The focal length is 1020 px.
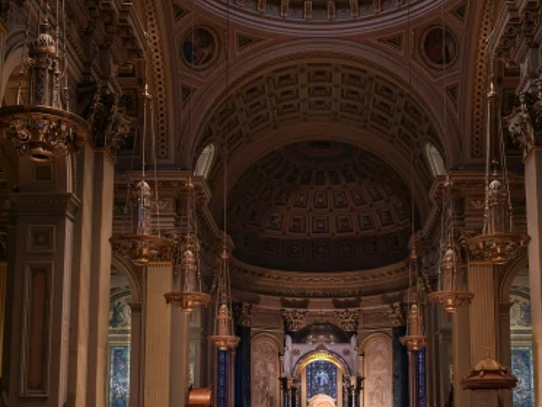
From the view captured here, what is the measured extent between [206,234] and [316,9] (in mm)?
6684

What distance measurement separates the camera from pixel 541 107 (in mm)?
14575

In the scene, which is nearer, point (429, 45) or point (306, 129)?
point (429, 45)

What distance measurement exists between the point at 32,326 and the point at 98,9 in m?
4.68

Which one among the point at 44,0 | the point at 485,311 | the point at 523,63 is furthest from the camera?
the point at 485,311

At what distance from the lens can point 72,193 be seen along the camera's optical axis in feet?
45.6

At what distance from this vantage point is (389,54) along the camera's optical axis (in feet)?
80.8

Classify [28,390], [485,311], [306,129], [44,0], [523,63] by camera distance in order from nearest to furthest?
[44,0]
[28,390]
[523,63]
[485,311]
[306,129]

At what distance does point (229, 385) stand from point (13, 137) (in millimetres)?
23392

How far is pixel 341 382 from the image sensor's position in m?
34.7

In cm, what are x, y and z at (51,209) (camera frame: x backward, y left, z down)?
(-1379, 293, 7)

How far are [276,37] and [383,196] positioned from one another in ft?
31.9

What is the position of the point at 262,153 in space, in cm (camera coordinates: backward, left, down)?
(-2890, 22, -141)

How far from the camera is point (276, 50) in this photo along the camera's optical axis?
978 inches

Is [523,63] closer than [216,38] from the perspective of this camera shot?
Yes

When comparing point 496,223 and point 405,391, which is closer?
point 496,223

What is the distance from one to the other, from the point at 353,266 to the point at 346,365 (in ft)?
11.3

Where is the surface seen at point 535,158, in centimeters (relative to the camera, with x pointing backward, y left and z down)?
(-1474, -388, -66)

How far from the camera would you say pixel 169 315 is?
22.0m

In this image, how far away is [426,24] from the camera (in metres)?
23.7

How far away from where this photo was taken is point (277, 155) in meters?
31.9

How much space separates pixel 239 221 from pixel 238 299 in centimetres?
250

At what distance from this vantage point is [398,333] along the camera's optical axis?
32.6 meters
